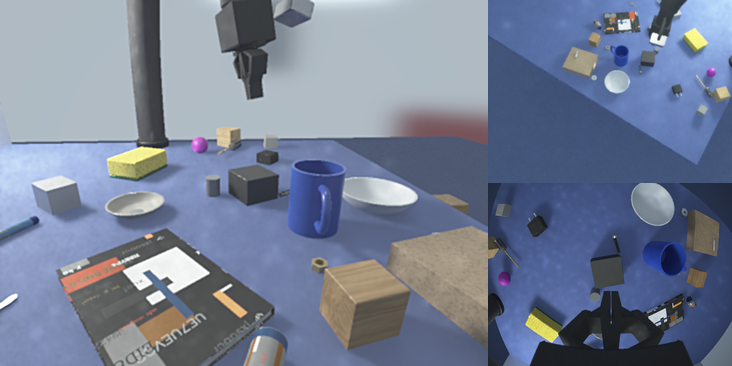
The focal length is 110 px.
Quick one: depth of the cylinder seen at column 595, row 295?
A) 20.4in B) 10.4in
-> B)
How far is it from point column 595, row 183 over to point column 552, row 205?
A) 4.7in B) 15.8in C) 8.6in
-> A)
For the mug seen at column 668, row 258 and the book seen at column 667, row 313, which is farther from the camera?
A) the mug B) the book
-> B)
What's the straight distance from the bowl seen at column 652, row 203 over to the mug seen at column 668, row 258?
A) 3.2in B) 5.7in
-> B)
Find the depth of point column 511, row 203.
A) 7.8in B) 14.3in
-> A)
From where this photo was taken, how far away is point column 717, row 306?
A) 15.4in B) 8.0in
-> A)
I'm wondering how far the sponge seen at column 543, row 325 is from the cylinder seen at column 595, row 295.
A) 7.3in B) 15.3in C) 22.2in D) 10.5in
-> A)
